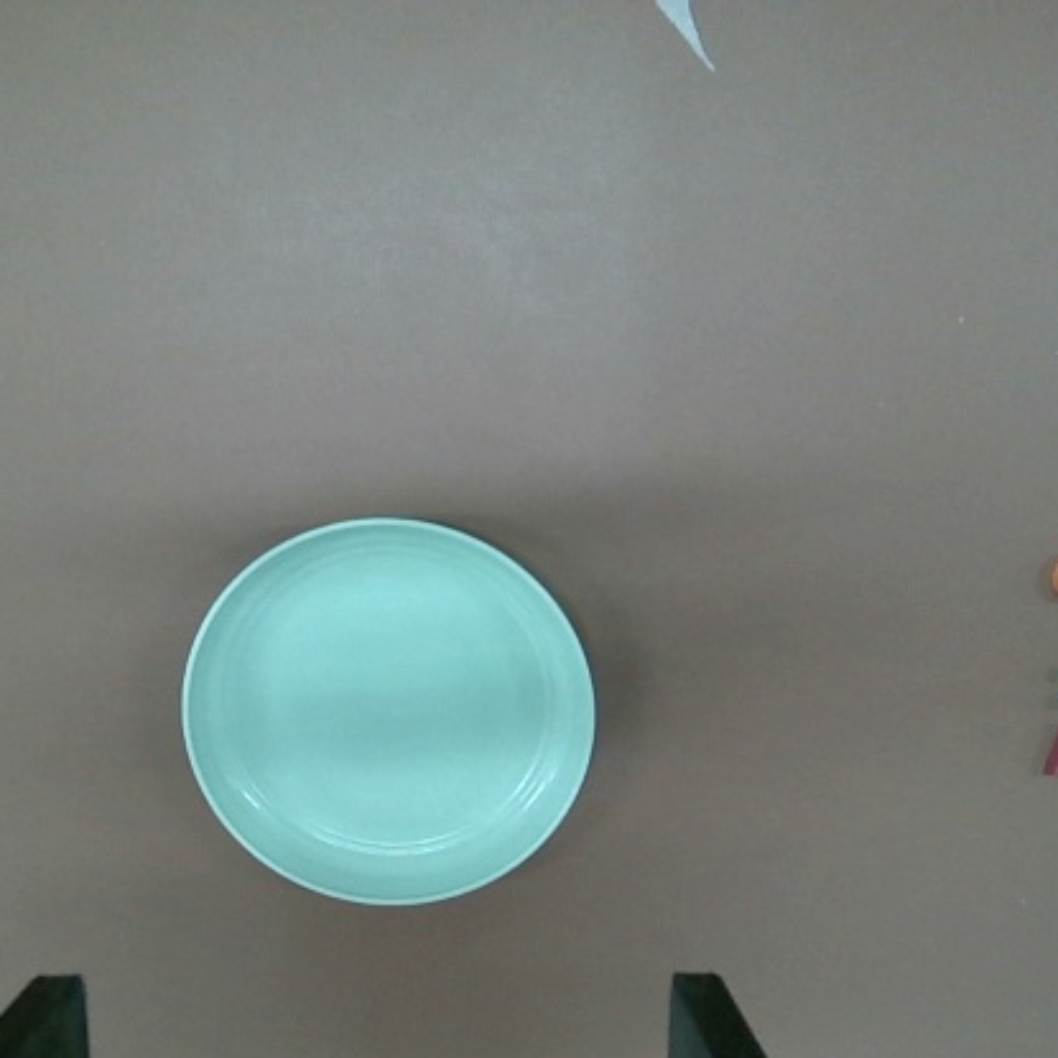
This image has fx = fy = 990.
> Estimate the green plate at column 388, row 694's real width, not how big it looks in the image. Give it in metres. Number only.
0.196
